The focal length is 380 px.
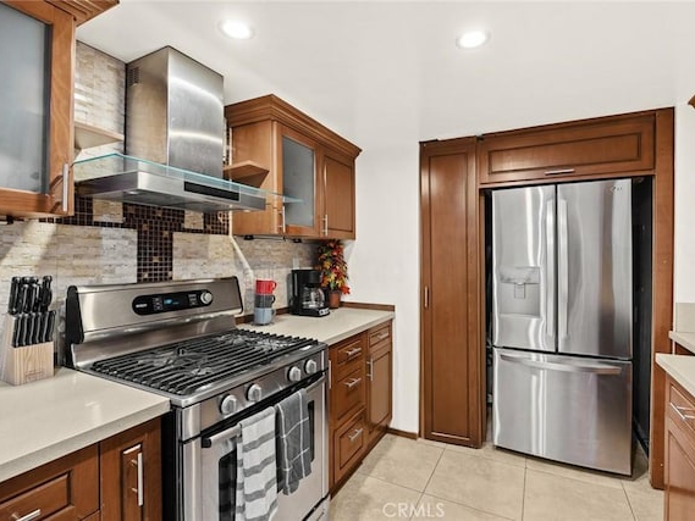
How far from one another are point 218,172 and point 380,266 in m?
1.48

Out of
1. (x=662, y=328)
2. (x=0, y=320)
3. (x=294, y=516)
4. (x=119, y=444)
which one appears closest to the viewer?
(x=119, y=444)

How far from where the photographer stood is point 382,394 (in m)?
2.71

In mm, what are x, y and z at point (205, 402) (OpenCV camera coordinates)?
(-449, 450, 1217)

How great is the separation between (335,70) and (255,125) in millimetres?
640

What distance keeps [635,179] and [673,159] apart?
206 millimetres

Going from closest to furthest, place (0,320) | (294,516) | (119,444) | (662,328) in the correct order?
(119,444) < (0,320) < (294,516) < (662,328)

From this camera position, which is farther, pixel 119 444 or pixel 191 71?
pixel 191 71

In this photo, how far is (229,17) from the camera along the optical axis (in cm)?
137

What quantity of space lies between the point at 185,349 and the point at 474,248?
1922 mm

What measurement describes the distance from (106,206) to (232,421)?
1075mm

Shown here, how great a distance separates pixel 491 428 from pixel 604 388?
0.89 m

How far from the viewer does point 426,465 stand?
2457 millimetres

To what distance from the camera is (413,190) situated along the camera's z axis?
2.83m

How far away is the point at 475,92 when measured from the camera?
194 cm

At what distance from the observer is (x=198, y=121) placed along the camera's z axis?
1.79 metres

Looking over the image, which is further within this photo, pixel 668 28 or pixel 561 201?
pixel 561 201

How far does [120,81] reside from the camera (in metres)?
1.72

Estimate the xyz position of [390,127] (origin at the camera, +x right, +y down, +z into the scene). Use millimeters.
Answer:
(286, -883, 2505)

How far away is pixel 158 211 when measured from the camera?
6.16ft

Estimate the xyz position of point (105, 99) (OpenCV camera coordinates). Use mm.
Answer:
(-1043, -697, 1669)

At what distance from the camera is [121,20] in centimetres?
142

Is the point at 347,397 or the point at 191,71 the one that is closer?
the point at 191,71
